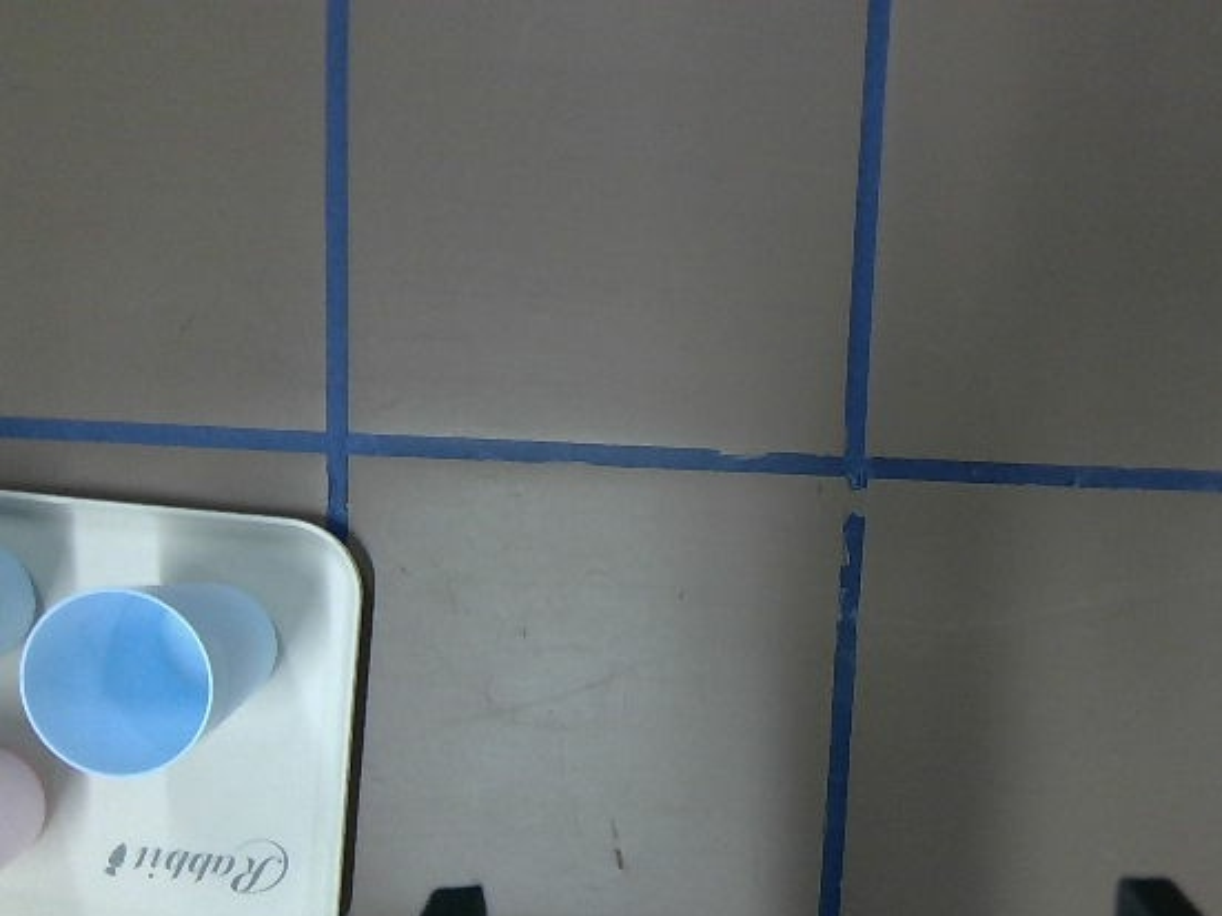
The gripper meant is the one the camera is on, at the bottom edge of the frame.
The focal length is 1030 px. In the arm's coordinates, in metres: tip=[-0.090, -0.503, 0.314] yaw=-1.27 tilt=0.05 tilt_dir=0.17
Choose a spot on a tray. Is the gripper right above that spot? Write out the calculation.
Tray: at (200, 866)
Spot straight below the gripper: (743, 615)
Gap right in the picture ≈ -0.265 m
Gap up in the picture ≈ -0.116 m
Picture right, in the arm's axes = (cos(yaw), sin(yaw)) = (cos(-1.27), sin(-1.27)) = (0.296, -0.955)
Picture up, in the arm's axes = (-sin(yaw), cos(yaw)) = (0.955, 0.296)
Move = gap right * picture right + gap up * picture up = -0.265 * (0.296, -0.955) + (-0.116) * (0.955, 0.296) = (-0.189, 0.219) m
Goal = tip + move = (-0.090, -0.503) + (-0.189, 0.219) = (-0.279, -0.284) m
Length of the move = sqrt((-0.189)^2 + 0.219^2) = 0.289 m
Lined up (within 0.02 m)? 0.289 >= 0.02, so no
